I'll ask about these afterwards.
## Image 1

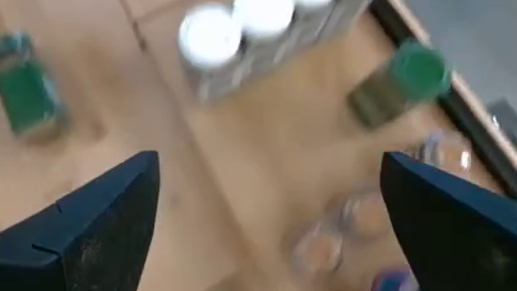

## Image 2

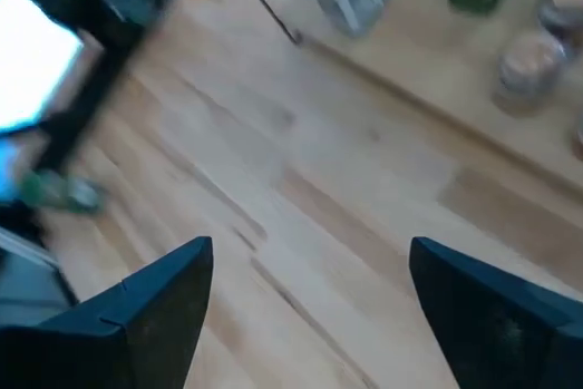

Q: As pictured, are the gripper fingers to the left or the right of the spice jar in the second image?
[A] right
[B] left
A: B
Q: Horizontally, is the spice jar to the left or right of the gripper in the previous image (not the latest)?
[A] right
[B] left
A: B
